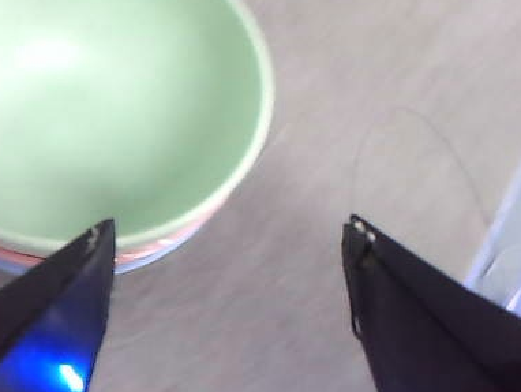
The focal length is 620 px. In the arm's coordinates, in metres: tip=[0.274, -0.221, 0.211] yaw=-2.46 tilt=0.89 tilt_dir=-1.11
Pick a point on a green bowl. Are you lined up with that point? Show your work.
Green bowl: at (67, 77)
Where the gripper would land, going straight down: (126, 360)
Error right in the picture ≈ -0.046 m
Error up in the picture ≈ 0.135 m
Picture right, in the arm's axes = (cos(yaw), sin(yaw)) = (cos(-2.46), sin(-2.46)) = (-0.777, -0.630)
Picture up, in the arm's axes = (-sin(yaw), cos(yaw)) = (0.630, -0.777)
Move = error right × picture right + error up × picture up = -0.046 × (-0.777, -0.630) + 0.135 × (0.630, -0.777) = (0.121, -0.076) m
New position = tip + move = (0.274, -0.221) + (0.121, -0.076) = (0.395, -0.297) m
Length of the move = √(0.121² + (-0.076)²) = 0.143 m
Lined up (within 0.02 m)? 0.143 ≥ 0.02, so no
